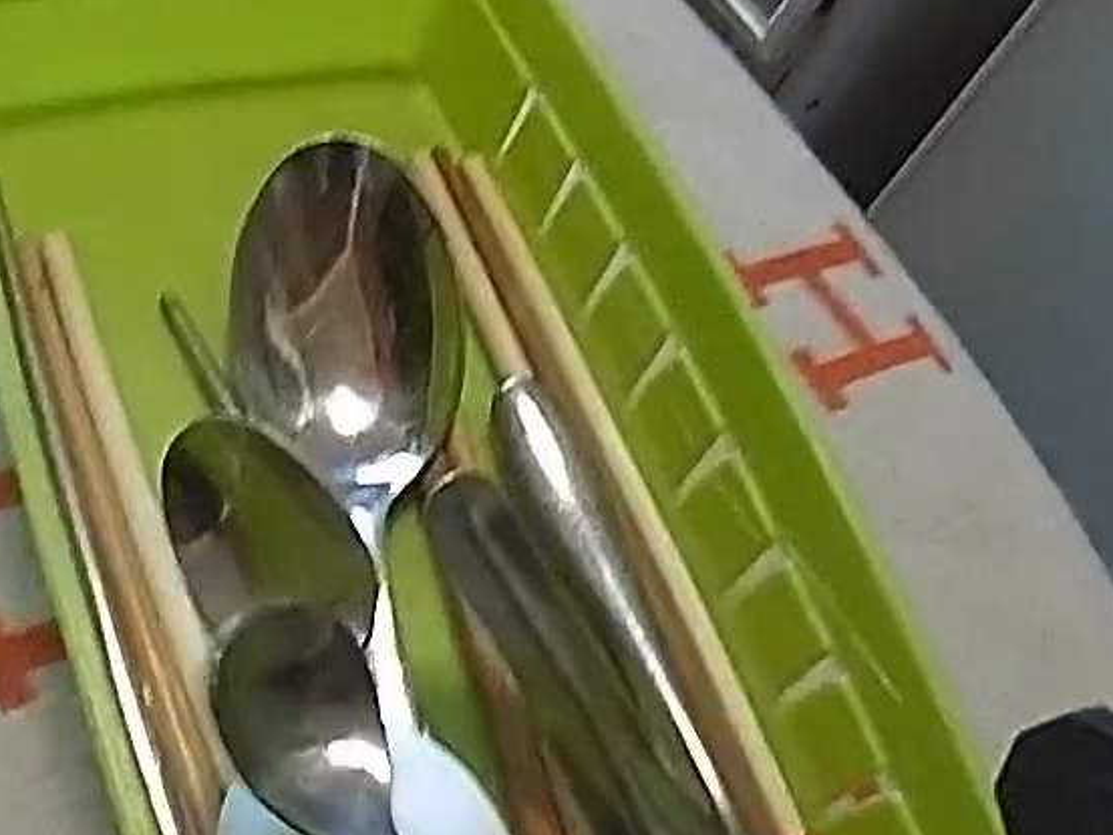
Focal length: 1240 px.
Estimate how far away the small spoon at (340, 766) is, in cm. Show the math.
True size ≈ 1.9 cm
Edges: (254, 797), (389, 750)
Apparent size = √((389 − 254)² + (797 − 750)²) = 143 px
Distance from the camera = focal length × true size ÷ apparent size = 1240 × 1.9 ÷ 143 = 16.5 cm
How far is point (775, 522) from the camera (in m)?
0.20
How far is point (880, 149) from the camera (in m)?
0.71
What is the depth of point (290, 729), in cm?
16.9
